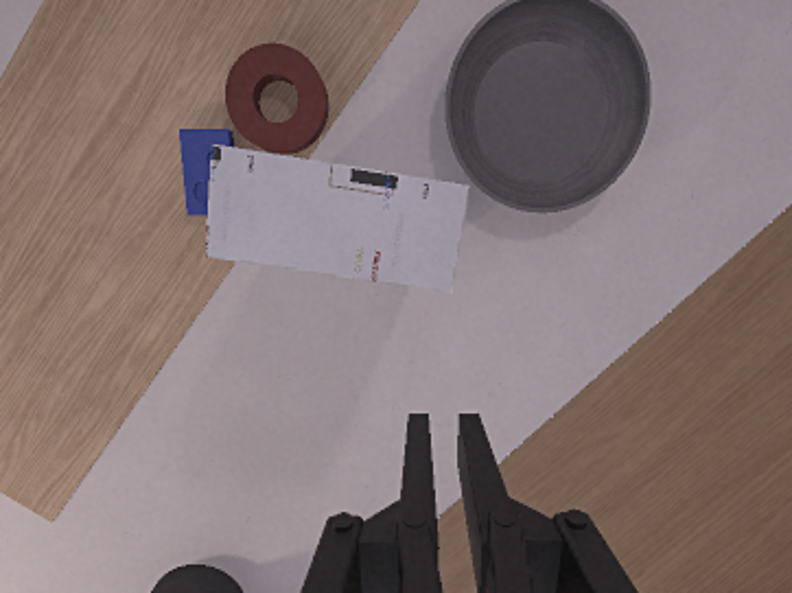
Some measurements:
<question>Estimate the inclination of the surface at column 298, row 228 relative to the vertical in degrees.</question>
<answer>Roughly 90 degrees.</answer>
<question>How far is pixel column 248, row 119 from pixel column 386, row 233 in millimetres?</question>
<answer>Roughly 230 millimetres.</answer>
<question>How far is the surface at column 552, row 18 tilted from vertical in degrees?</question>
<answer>Roughly 46 degrees.</answer>
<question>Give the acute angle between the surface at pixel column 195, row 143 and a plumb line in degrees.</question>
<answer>Roughly 89 degrees.</answer>
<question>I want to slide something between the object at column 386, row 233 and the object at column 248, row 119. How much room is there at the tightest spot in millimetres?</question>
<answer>Roughly 23 millimetres.</answer>
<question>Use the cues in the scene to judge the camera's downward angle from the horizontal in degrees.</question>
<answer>Roughly 82 degrees.</answer>
